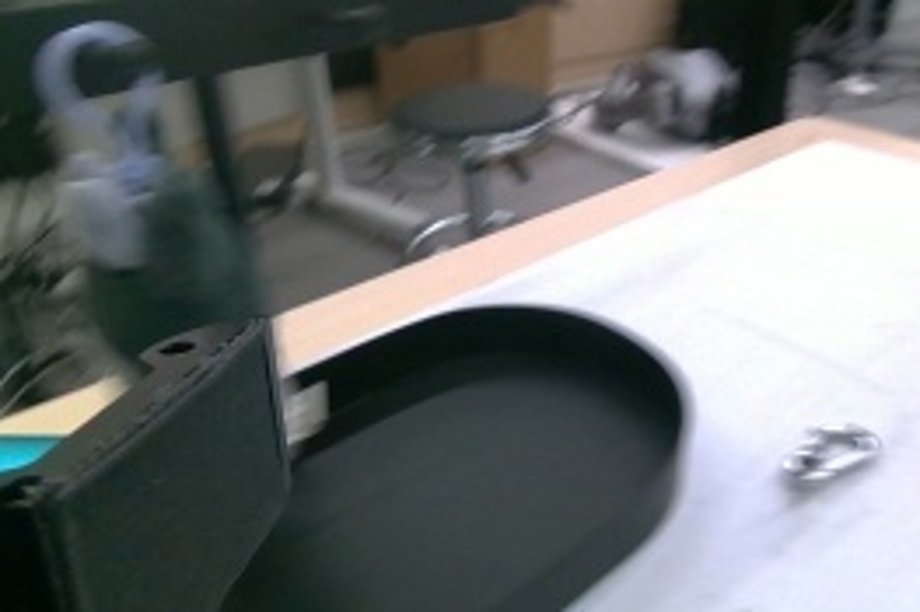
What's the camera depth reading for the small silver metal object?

Approximately 333 millimetres.

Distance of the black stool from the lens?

Approximately 1323 millimetres.

